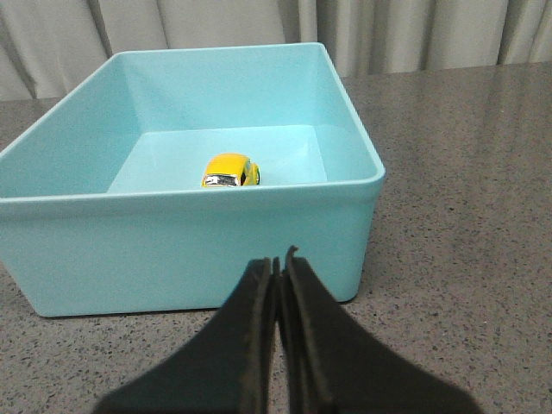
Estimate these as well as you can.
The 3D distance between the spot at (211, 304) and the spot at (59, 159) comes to 16.9 cm.
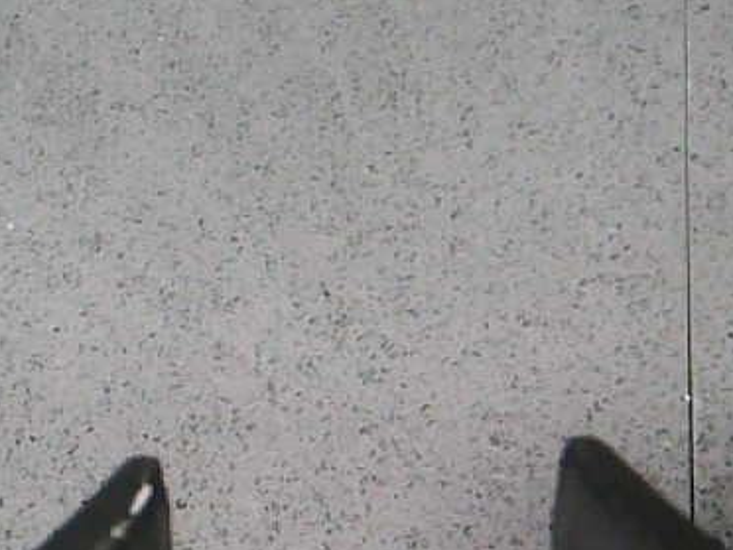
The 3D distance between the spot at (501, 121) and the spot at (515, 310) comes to 7.4 cm.
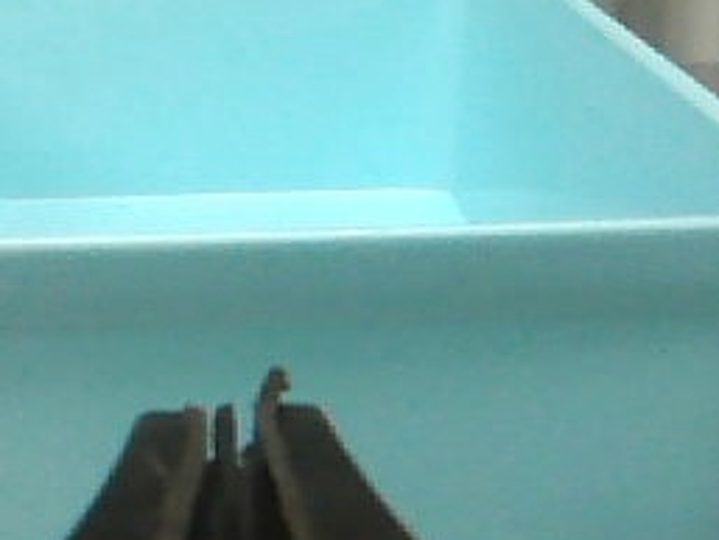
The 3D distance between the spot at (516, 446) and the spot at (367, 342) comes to 2.8 cm.
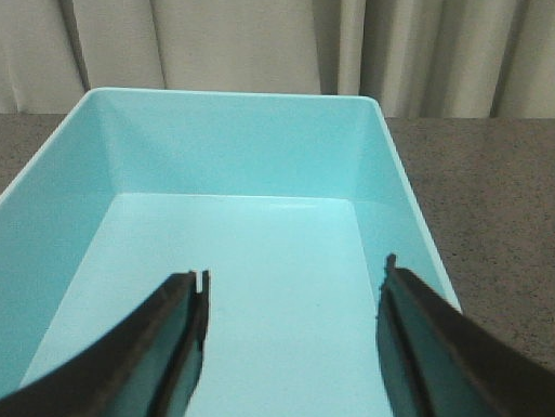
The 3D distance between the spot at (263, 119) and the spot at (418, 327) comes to 36.1 cm.
